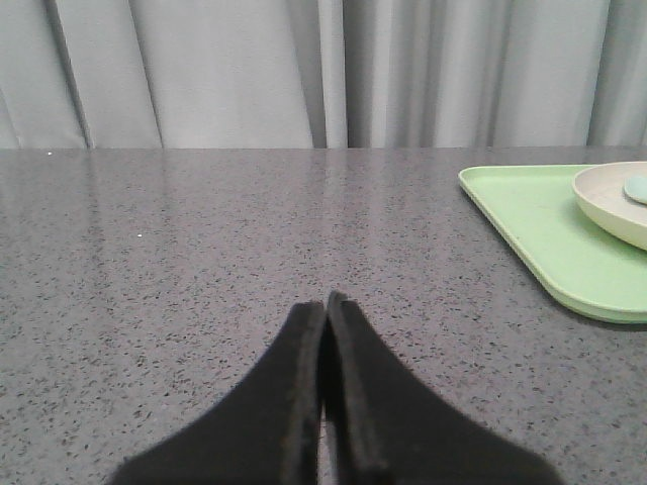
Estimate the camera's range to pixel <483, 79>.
about 633 mm
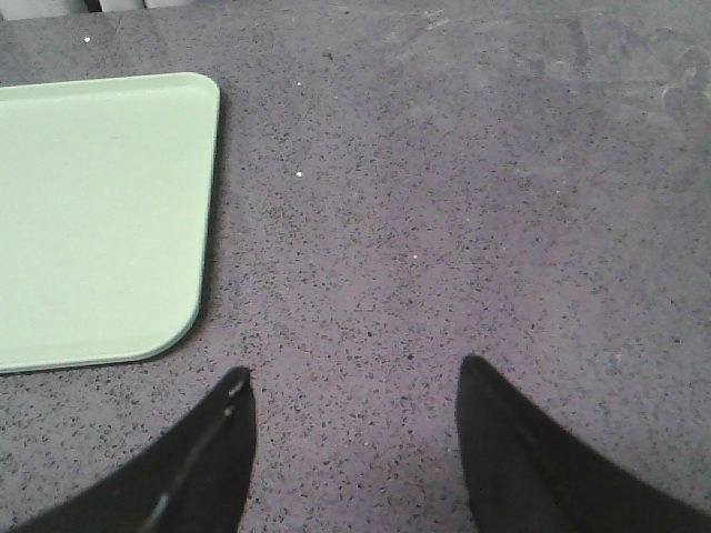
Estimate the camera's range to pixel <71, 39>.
about 533 mm
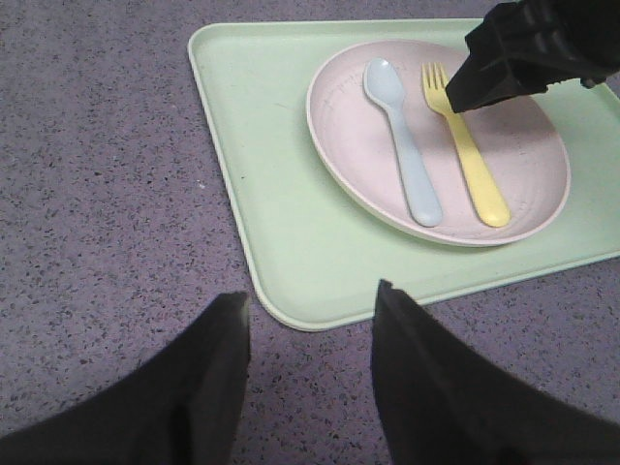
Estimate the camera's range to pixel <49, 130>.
about 314 mm
